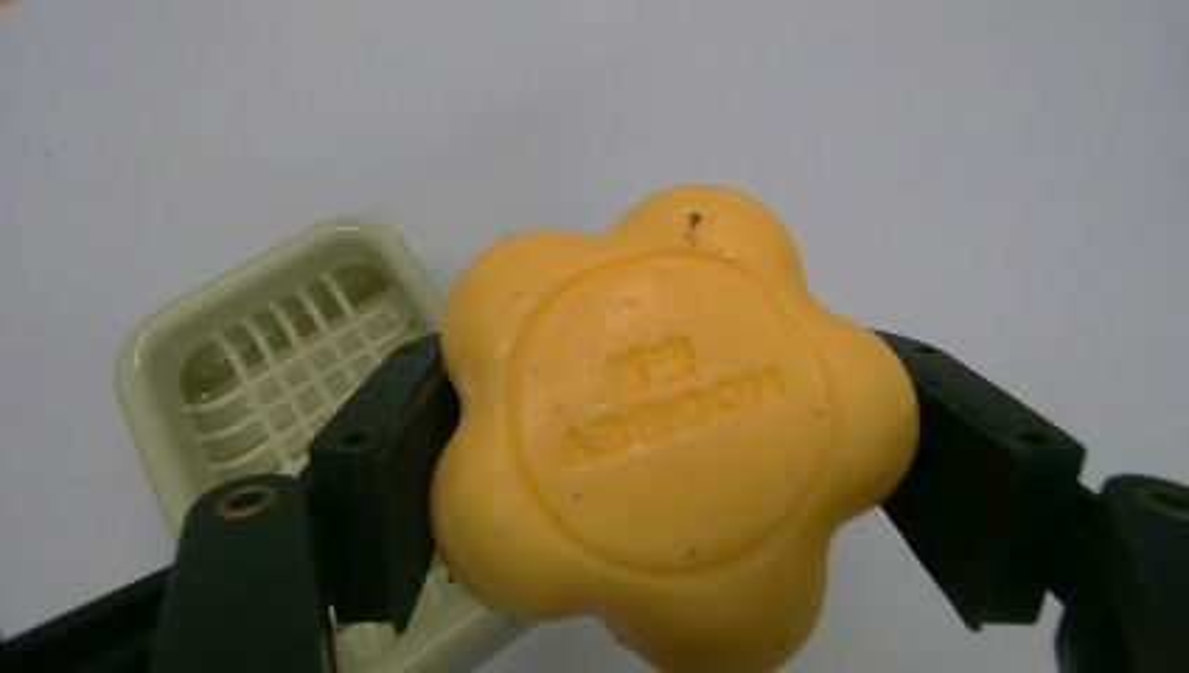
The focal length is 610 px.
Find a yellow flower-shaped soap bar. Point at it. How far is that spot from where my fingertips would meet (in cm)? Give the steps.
Where the fingertips would meet: at (646, 377), depth ≈ 11.4 cm
Yellow flower-shaped soap bar: at (688, 427), depth ≈ 6.7 cm
Ahead = object depth - fingertip depth = 6.7 - 11.4 = -4.7 cm
Right of the fingertips ≈ 0.1 cm
Down from the fingertips ≈ 0.3 cm
Total distance = sqrt(ahead^2 + right^2 + down^2) = sqrt((-4.7)^2 + 0.1^2 + 0.3^2) = 4.7 cm
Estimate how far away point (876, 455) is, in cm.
7.1
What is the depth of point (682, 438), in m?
0.067
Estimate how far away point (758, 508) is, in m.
0.066
